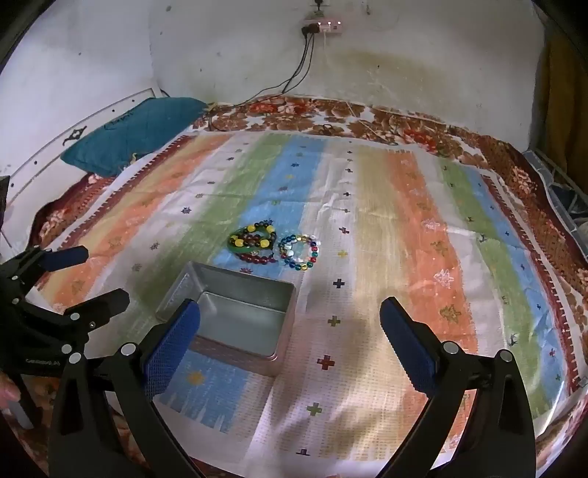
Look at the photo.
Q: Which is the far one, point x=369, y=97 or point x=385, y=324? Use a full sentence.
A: Checking point x=369, y=97 against point x=385, y=324, the farther from the camera turns out to be point x=369, y=97.
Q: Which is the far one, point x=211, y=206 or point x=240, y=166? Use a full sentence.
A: Checking point x=211, y=206 against point x=240, y=166, the farther from the camera turns out to be point x=240, y=166.
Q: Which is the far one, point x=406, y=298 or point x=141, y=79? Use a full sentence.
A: Checking point x=406, y=298 against point x=141, y=79, the farther from the camera turns out to be point x=141, y=79.
